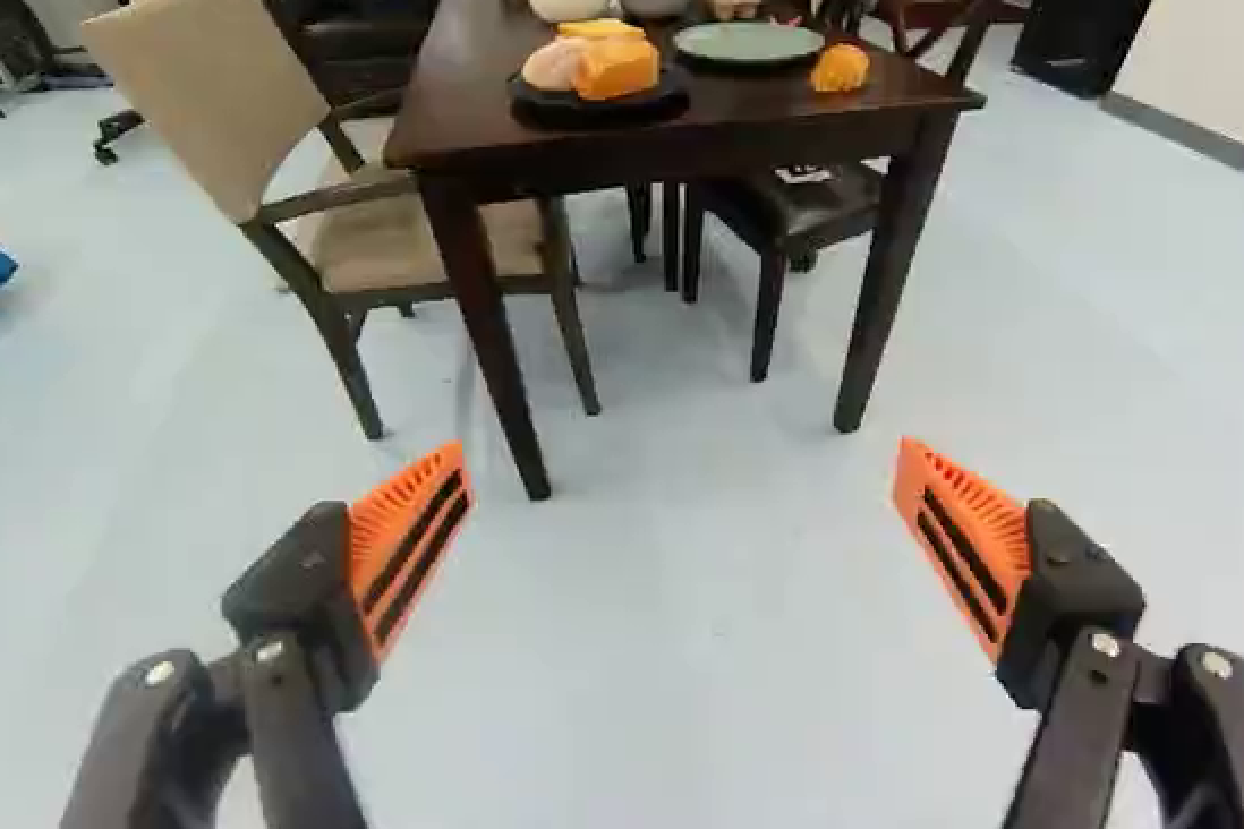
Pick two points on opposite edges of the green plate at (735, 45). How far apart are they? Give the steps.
Actual size ≈ 25.1 cm
Edges: (676, 45), (823, 45)
Size in the image = 823 - 676 = 147 px
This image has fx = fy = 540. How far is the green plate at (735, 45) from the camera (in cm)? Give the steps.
Distance from the camera = focal length * actual size / size in the image = 540 * 25.1 / 147 = 92.2 cm
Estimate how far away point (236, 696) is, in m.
0.101
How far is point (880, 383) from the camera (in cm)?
135.4
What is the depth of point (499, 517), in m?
1.058
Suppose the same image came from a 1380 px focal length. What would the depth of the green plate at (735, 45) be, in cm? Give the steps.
Distance from the camera = focal length * actual size / size in the image = 1380 * 25.1 / 147 = 235.6 cm
